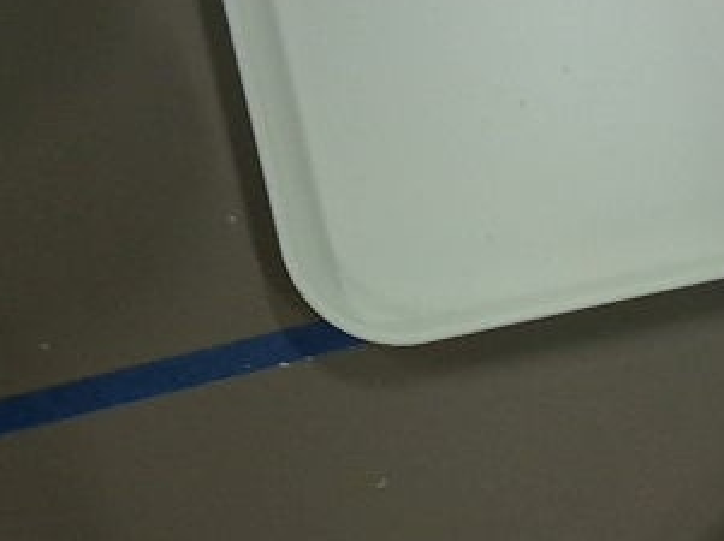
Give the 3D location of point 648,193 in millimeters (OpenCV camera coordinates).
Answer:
(90, -24, 350)

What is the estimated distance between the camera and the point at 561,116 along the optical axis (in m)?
0.353

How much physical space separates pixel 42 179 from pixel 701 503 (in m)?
0.220

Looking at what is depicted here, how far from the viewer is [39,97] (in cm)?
34.2

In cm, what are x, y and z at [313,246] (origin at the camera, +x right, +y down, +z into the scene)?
(-1.4, -0.7, 33.4)

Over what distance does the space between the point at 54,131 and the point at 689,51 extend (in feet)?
0.651

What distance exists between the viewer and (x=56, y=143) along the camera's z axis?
0.340m

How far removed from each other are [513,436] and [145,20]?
0.548ft

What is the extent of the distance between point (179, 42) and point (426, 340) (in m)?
0.117

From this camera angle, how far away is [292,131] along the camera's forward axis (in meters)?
0.343

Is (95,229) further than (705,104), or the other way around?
(705,104)

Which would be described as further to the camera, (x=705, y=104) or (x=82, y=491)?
(x=705, y=104)

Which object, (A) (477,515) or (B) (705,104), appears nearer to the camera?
(A) (477,515)

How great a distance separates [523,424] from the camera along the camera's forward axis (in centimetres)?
33.4

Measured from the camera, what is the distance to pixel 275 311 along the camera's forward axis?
0.335 metres

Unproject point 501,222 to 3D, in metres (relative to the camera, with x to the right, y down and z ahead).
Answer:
(0.043, -0.015, 0.344)

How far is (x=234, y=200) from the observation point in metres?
0.340

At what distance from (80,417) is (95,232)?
0.054m

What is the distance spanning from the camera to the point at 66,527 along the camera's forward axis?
31.9cm

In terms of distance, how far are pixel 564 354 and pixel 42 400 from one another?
0.155 meters

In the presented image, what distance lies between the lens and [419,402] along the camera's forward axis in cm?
33.3
